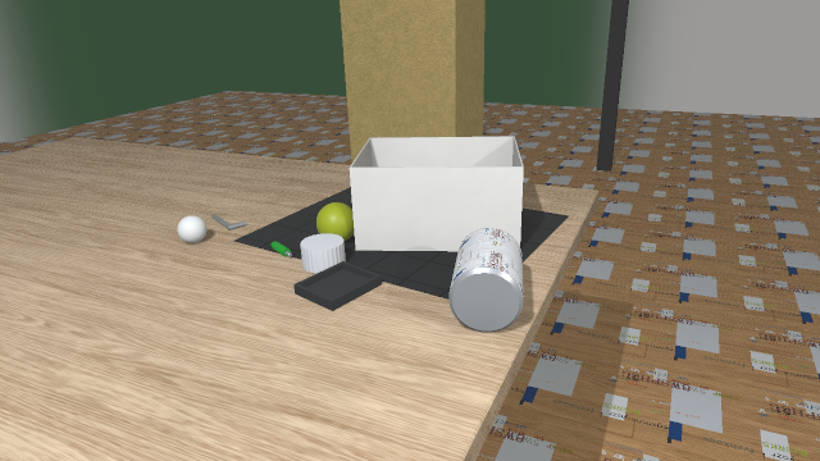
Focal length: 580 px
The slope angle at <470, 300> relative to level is 90°.
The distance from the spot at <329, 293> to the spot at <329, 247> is 3 inches.
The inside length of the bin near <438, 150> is 9 inches.
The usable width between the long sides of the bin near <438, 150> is 6 inches.
